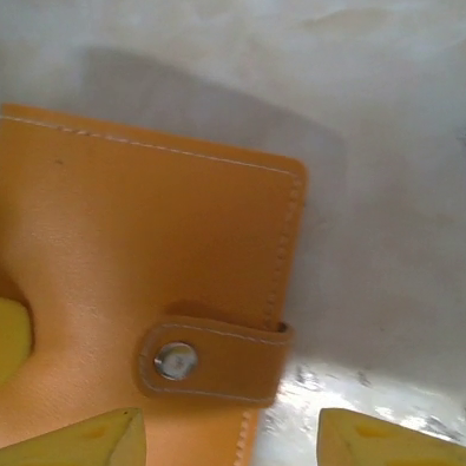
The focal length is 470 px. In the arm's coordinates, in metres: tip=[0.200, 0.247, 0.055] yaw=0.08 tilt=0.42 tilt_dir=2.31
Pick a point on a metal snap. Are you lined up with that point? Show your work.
Metal snap: at (175, 361)
Where the gripper would land: (257, 382)
Error right in the picture ≈ -0.020 m
Error up in the picture ≈ 0.007 m
Picture right, in the arm's axes = (cos(yaw), sin(yaw)) = (cos(0.08), sin(0.08)) = (0.997, 0.080)
Picture up, in the arm's axes = (-sin(yaw), cos(yaw)) = (-0.080, 0.997)
Move = error right × picture right + error up × picture up = -0.020 × (0.997, 0.080) + 0.007 × (-0.080, 0.997) = (-0.021, 0.005) m
Goal = tip + move = (0.200, 0.247) + (-0.021, 0.005) = (0.179, 0.252) m
Length of the move = √((-0.021)² + 0.005²) = 0.022 m
Lined up (within 0.02 m)? 0.022 ≥ 0.02, so no
